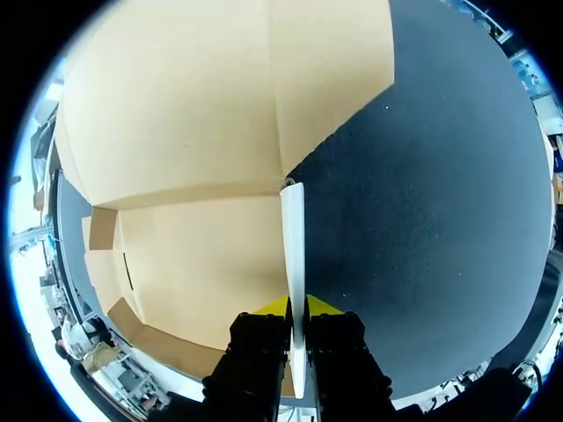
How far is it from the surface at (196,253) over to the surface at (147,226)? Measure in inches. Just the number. 2.0
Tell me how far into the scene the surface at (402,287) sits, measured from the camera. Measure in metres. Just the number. 0.109
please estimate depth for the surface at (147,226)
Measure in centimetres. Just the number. 11.6
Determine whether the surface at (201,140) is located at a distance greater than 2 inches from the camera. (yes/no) Yes.
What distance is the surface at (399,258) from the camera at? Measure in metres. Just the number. 0.108
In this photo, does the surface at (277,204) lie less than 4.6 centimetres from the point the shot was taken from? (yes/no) No.
